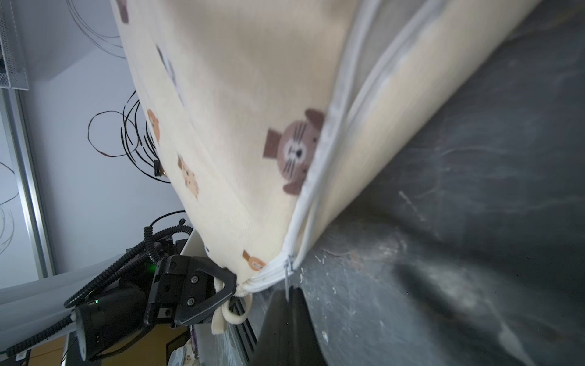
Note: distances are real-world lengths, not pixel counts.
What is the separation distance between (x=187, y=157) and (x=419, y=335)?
0.464 feet

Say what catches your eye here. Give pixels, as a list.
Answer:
- white zipper (345, 104)

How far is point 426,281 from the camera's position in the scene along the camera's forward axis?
8.6 cm

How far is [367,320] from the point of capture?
0.112 m

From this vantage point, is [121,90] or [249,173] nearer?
[249,173]

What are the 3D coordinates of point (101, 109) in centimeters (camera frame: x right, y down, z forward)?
(-51.6, -18.8, 56.6)

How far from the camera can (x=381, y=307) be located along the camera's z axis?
0.104 meters

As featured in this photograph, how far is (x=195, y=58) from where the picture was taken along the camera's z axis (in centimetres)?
6.8

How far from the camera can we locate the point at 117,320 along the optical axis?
0.229 meters

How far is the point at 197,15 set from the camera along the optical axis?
6.5cm

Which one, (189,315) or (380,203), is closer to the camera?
(380,203)

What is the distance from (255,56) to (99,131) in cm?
73.7

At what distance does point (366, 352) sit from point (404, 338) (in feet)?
0.096

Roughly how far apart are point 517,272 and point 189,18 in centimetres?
12.7

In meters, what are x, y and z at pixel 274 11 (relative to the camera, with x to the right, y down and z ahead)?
(-0.004, -0.045, 0.058)

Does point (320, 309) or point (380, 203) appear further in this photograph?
point (320, 309)

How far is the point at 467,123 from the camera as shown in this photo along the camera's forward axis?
7.2 cm

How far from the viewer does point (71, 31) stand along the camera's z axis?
19.79 inches
